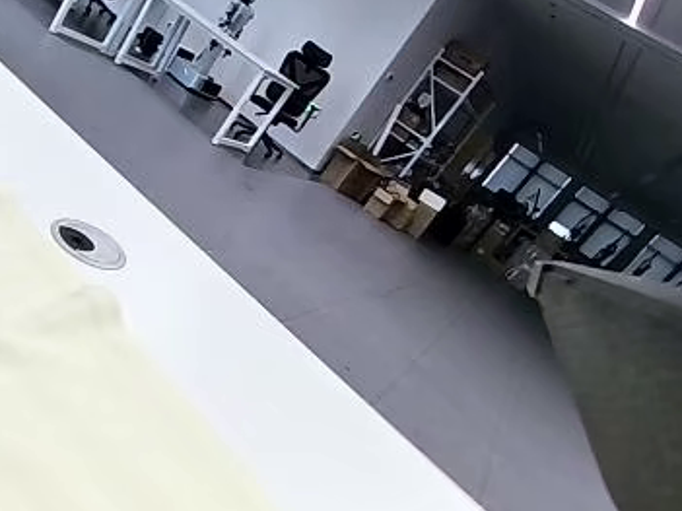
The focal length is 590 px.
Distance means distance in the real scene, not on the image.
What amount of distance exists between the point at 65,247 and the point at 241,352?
145 millimetres

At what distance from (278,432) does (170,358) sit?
0.08 metres

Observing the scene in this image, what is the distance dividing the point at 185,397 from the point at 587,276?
0.29 m

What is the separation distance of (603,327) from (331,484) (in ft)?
1.02

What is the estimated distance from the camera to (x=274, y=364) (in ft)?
1.44

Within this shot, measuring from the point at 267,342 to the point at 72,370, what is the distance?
0.598 feet

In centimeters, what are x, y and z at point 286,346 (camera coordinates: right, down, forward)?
(-4.4, 7.3, 47.4)

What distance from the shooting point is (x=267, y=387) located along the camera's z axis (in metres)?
0.41

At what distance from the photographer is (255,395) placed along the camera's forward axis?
0.39 metres

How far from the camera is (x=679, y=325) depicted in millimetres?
70

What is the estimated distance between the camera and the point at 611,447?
85mm

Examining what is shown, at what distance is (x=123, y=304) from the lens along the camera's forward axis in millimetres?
377

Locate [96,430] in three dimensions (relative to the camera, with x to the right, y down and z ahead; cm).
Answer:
(-12.0, 8.6, 27.8)

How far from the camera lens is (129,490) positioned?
0.865 ft

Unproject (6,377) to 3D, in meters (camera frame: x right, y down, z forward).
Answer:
(-0.159, 0.059, 0.264)

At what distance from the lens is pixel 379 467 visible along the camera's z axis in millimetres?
419

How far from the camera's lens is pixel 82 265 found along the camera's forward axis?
0.39 meters
